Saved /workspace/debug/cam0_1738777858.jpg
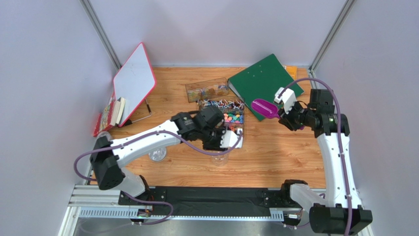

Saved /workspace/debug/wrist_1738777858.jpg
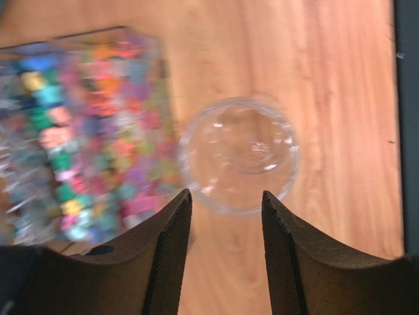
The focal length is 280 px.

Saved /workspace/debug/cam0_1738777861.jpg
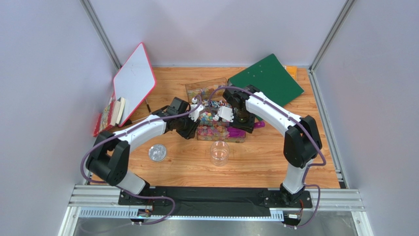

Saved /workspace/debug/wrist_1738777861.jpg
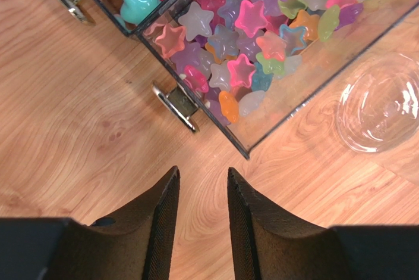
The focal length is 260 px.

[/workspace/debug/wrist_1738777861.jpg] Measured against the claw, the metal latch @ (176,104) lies left.
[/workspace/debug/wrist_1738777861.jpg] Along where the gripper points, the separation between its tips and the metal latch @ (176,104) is 4.0 centimetres.
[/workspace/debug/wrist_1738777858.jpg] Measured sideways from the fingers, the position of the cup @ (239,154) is 1.2 centimetres right.
